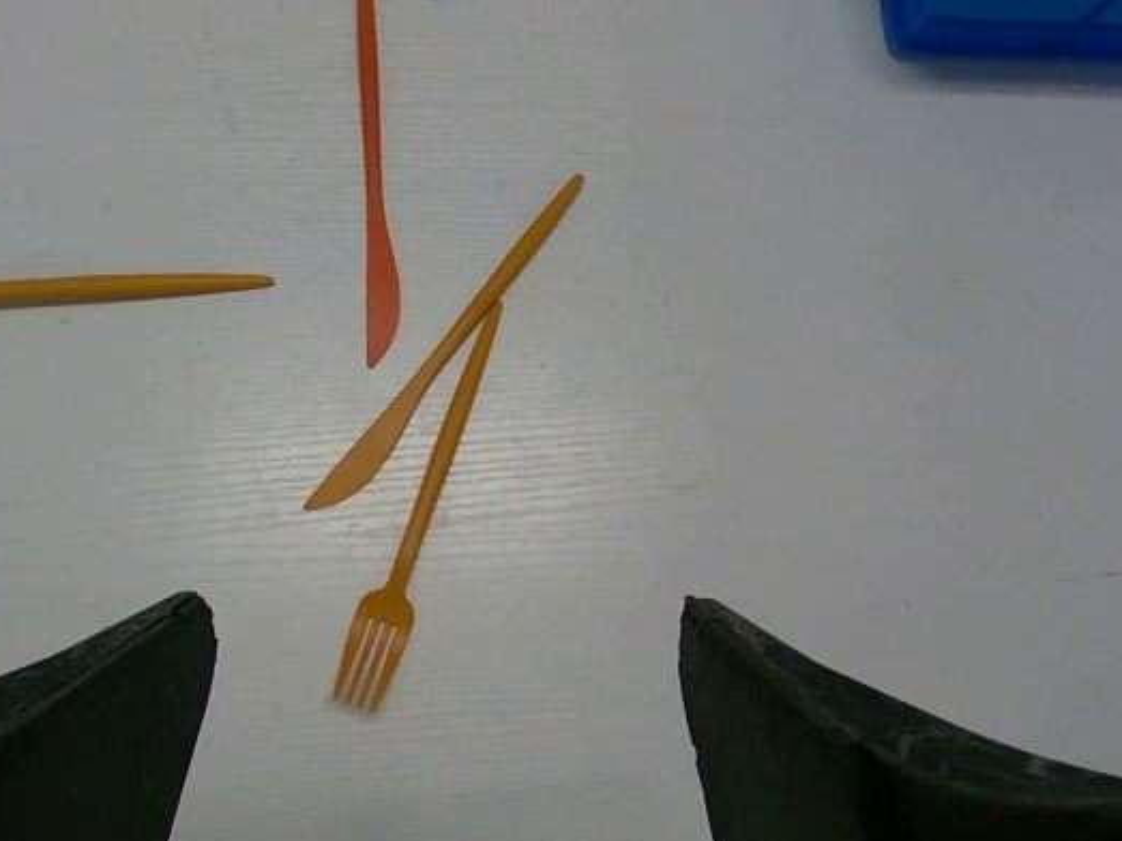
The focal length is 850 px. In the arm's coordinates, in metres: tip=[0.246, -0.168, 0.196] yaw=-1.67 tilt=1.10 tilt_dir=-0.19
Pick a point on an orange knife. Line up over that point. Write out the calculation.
Orange knife: at (447, 352)
Going straight down, the gripper lands at: (388, 658)
Offset right in the picture: about 0.022 m
Offset up in the picture: about 0.126 m
Picture right, in the arm's axes = (cos(yaw), sin(yaw)) = (cos(-1.67), sin(-1.67)) = (-0.099, -0.995)
Picture up, in the arm's axes = (-sin(yaw), cos(yaw)) = (0.995, -0.099)
Move = offset right * picture right + offset up * picture up = 0.022 * (-0.099, -0.995) + 0.126 * (0.995, -0.099) = (0.123, -0.034) m
New position = tip + move = (0.246, -0.168) + (0.123, -0.034) = (0.369, -0.202) m
Distance to move = sqrt(0.123^2 + (-0.034)^2) = 0.128 m
Lined up before moving (within 0.02 m)? 0.128 >= 0.02, so no
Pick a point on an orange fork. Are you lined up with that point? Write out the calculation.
Orange fork: at (425, 503)
Going straight down, the gripper lands at: (388, 658)
Offset right in the picture: about 0.014 m
Offset up in the picture: about 0.062 m
Picture right, in the arm's axes = (cos(yaw), sin(yaw)) = (cos(-1.67), sin(-1.67)) = (-0.099, -0.995)
Picture up, in the arm's axes = (-sin(yaw), cos(yaw)) = (0.995, -0.099)
Move = offset right * picture right + offset up * picture up = 0.014 * (-0.099, -0.995) + 0.062 * (0.995, -0.099) = (0.060, -0.020) m
New position = tip + move = (0.246, -0.168) + (0.060, -0.020) = (0.306, -0.188) m
Distance to move = sqrt(0.060^2 + (-0.020)^2) = 0.063 m
Lined up (within 0.02 m)? 0.063 >= 0.02, so no
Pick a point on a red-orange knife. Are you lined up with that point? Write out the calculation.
Red-orange knife: at (372, 192)
Going straight down, the gripper lands at: (388, 658)
Offset right in the picture: about -0.011 m
Offset up in the picture: about 0.198 m
Picture right, in the arm's axes = (cos(yaw), sin(yaw)) = (cos(-1.67), sin(-1.67)) = (-0.099, -0.995)
Picture up, in the arm's axes = (-sin(yaw), cos(yaw)) = (0.995, -0.099)
Move = offset right * picture right + offset up * picture up = -0.011 * (-0.099, -0.995) + 0.198 * (0.995, -0.099) = (0.198, -0.009) m
New position = tip + move = (0.246, -0.168) + (0.198, -0.009) = (0.444, -0.177) m
Distance to move = sqrt(0.198^2 + (-0.009)^2) = 0.198 m
Lined up (within 0.02 m)? 0.198 >= 0.02, so no
